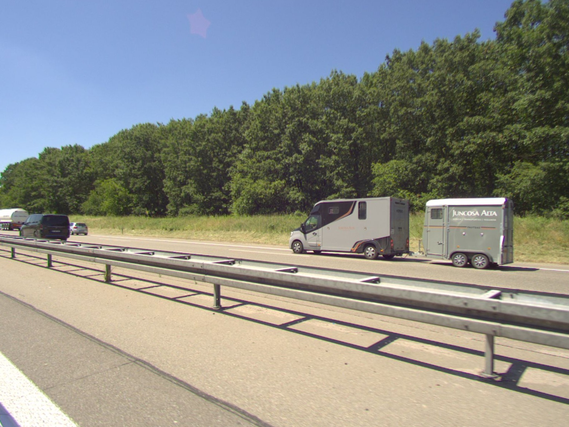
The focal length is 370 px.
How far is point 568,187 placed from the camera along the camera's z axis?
2921cm

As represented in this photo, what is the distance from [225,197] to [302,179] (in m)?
16.3

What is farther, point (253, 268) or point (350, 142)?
point (350, 142)

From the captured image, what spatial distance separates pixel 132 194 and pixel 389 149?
5219cm

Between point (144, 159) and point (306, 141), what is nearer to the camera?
point (306, 141)

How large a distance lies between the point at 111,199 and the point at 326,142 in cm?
4885

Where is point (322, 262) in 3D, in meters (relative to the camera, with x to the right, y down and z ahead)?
(1.53, 1.94, 15.20)

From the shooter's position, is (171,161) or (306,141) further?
(171,161)

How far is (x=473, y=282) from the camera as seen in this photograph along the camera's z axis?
33.4ft

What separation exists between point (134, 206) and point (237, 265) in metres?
66.3

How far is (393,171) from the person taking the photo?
1486 inches

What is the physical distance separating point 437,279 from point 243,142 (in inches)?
2007

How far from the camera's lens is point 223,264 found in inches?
528

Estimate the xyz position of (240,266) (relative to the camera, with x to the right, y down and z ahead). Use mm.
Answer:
(-1523, 1785, 13015)

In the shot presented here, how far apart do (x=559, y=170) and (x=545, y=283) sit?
23.1m

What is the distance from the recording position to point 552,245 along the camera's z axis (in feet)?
41.9

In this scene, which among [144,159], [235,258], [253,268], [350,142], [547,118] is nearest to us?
[253,268]

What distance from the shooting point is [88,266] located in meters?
11.5

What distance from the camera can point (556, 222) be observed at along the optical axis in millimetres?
12743

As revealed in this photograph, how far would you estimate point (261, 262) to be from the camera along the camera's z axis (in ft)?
47.9

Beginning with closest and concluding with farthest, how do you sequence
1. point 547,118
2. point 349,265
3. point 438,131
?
point 349,265, point 547,118, point 438,131

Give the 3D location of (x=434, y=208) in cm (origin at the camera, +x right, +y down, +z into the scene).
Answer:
(634, -19, 1592)

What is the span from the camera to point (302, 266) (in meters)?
13.5
